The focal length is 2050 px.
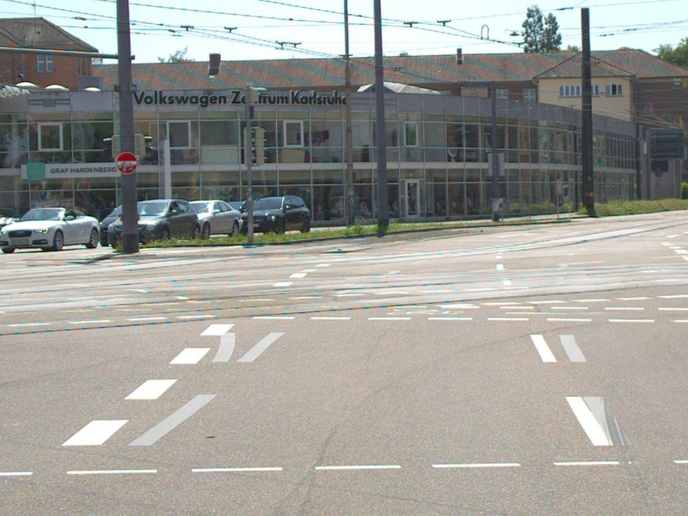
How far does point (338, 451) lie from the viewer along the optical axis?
41.2ft

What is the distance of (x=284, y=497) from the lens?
422 inches

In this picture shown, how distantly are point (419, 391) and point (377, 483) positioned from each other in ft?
16.7

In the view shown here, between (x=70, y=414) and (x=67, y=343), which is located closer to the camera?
(x=70, y=414)

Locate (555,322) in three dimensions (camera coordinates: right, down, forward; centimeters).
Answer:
(241, 73, 2332)

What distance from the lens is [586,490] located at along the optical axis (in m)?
11.0

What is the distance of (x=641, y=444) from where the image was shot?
13.0 metres

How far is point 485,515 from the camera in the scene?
10.1 meters

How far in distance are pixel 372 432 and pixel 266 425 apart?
2.83ft

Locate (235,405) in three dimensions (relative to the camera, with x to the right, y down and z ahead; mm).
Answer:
(-817, 1099, 15365)

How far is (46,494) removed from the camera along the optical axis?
11.0 metres

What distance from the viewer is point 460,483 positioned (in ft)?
36.9

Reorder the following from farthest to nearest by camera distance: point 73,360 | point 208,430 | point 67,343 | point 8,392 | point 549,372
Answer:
point 67,343
point 73,360
point 549,372
point 8,392
point 208,430

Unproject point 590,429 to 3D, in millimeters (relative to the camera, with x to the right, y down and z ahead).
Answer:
(1647, 1140, 13640)

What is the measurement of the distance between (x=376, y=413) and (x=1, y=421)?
2649mm

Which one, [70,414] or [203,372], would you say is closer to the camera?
[70,414]

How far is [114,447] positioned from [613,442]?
3167 mm

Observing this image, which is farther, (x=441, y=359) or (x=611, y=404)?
(x=441, y=359)

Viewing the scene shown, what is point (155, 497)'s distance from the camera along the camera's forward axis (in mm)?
10669

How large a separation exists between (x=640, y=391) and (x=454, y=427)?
299 centimetres

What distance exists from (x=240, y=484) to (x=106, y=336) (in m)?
10.5

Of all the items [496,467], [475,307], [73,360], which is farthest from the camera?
[475,307]

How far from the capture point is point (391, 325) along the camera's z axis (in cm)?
2294
